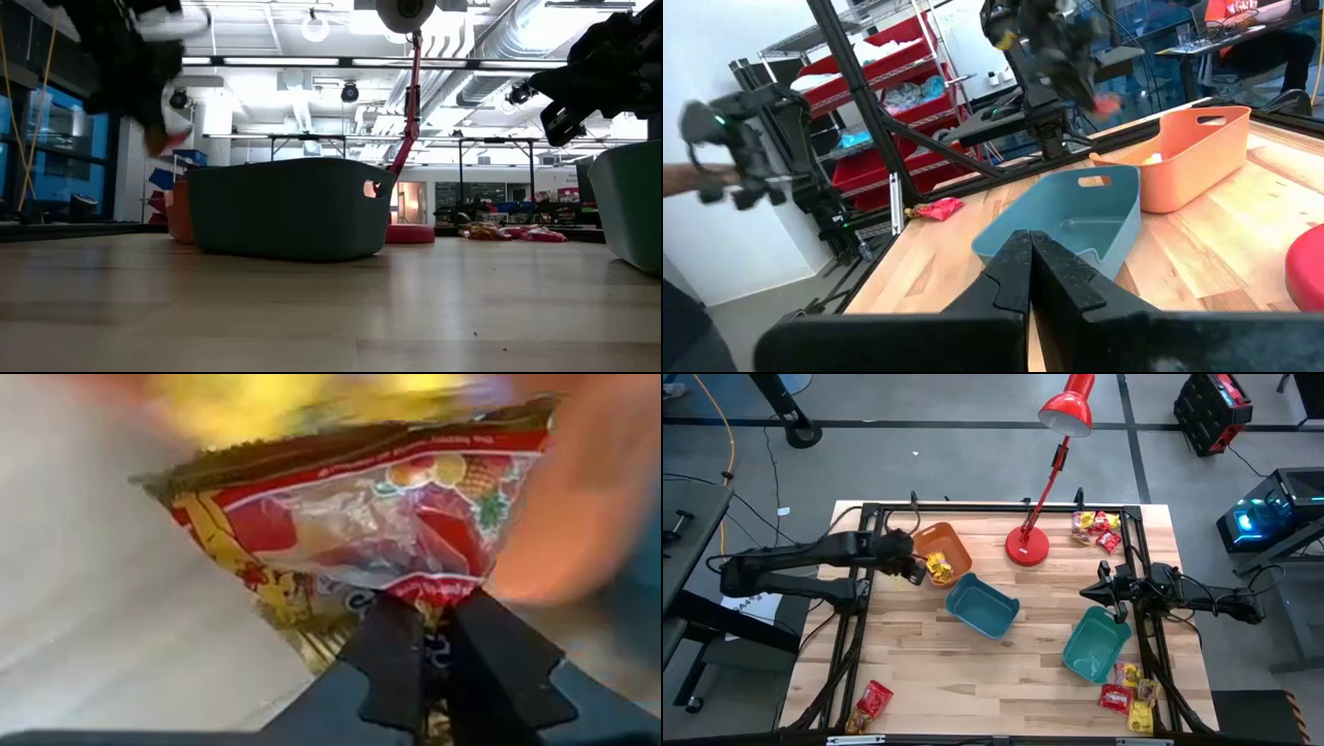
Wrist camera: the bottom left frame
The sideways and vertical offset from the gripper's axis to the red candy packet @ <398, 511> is 0.8 cm left and 2.2 cm up.
